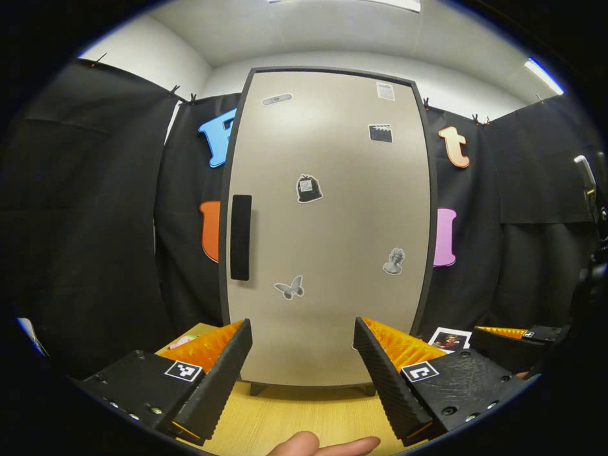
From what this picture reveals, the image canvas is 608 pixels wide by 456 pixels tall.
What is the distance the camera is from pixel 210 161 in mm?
823

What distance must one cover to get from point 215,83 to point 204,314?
149.0cm

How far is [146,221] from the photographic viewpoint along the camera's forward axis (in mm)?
746

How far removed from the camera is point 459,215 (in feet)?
2.440

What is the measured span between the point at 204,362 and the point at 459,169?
1115 mm

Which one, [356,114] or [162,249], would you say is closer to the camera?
[356,114]

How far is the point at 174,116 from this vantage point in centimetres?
80.5

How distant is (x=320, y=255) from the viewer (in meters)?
0.310

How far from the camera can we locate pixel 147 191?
737mm

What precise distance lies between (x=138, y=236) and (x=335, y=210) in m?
0.874

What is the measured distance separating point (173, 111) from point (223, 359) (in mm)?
1217

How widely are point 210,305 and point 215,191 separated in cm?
55.6

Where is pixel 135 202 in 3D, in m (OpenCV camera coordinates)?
(-0.735, -0.125, 0.680)

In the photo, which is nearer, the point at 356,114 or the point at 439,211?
the point at 356,114

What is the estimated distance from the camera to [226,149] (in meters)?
0.822

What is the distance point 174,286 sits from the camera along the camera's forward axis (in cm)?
80.3

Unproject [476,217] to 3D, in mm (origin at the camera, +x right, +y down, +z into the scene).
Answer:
(814, -57, 734)

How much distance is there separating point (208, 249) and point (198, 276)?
0.148 m

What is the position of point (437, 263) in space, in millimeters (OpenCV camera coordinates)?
(564, 170, 740)

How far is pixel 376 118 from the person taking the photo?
0.308 metres
